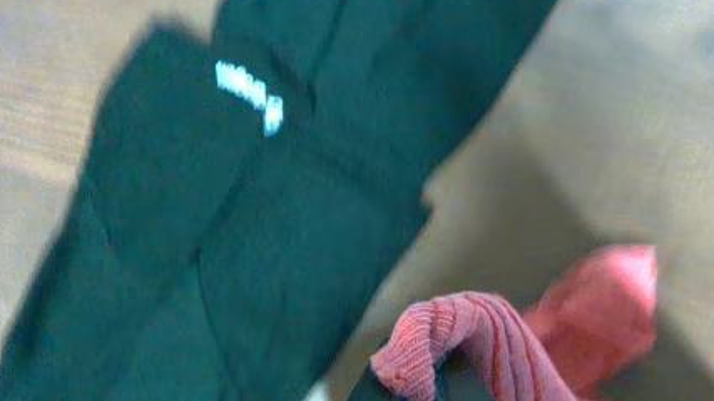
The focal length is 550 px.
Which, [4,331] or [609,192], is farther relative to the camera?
[4,331]

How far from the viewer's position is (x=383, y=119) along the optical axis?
389mm

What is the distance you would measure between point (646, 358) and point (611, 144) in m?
0.145

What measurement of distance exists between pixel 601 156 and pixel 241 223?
0.831 feet

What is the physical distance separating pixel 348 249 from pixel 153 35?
9.05 inches

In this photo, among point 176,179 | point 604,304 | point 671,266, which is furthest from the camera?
point 176,179

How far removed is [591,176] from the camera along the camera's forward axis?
36.3cm

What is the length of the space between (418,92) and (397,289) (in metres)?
0.142

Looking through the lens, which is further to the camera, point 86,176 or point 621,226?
point 86,176

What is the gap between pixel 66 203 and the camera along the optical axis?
417 millimetres

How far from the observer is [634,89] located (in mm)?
377

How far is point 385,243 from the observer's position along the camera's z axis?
14.37 inches

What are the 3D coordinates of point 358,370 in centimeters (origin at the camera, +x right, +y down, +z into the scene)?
(0.2, 10.7, 35.1)

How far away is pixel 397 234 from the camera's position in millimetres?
366

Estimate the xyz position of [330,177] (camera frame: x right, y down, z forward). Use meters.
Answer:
(-0.017, -0.016, 0.378)

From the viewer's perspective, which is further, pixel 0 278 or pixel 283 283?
pixel 0 278

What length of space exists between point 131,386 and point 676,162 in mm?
388

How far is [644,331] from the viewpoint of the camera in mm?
321

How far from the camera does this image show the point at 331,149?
0.385 metres

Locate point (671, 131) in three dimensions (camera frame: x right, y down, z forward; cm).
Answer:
(22.5, -4.9, 36.4)

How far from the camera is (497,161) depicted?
0.377 metres

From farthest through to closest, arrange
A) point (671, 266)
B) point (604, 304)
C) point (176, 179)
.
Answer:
1. point (176, 179)
2. point (671, 266)
3. point (604, 304)

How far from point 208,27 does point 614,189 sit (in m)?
0.336
